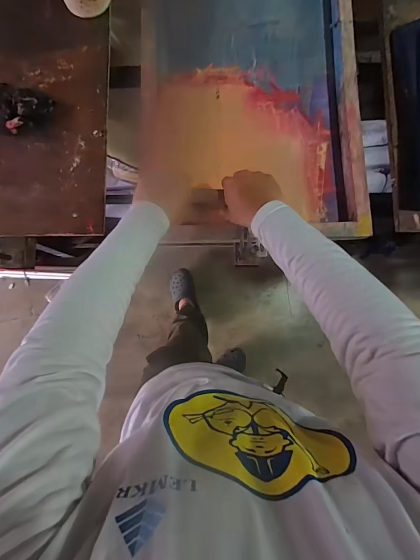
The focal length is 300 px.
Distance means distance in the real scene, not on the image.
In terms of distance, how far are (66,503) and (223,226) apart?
0.47 metres

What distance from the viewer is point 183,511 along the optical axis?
20.8 cm

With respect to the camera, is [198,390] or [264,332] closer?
[198,390]

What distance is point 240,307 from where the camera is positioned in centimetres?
151.0

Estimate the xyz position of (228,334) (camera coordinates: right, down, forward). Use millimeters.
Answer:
(93, 277, 1539)

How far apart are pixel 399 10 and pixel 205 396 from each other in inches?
36.05

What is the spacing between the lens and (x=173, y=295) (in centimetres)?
142.6

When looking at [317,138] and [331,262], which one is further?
[317,138]

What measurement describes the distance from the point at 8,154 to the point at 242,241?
0.54 m

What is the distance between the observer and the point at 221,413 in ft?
1.27

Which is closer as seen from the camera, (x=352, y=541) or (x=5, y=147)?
(x=352, y=541)

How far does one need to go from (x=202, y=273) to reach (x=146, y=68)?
98.6 centimetres

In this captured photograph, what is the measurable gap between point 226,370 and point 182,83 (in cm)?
62.3

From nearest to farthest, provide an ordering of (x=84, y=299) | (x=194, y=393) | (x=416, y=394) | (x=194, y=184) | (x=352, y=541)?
1. (x=352, y=541)
2. (x=416, y=394)
3. (x=84, y=299)
4. (x=194, y=393)
5. (x=194, y=184)

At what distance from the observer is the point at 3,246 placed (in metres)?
0.64

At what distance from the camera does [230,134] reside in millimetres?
630

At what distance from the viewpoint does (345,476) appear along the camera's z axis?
0.854 feet

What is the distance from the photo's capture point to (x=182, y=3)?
0.63 m

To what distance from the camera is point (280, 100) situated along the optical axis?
24.84 inches

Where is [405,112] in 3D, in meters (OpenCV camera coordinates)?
(0.406, -0.350, 0.610)

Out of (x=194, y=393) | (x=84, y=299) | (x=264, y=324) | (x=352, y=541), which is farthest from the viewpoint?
(x=264, y=324)

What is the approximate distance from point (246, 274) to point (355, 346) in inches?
44.42

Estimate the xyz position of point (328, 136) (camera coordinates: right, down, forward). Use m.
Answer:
(0.253, -0.310, 0.627)
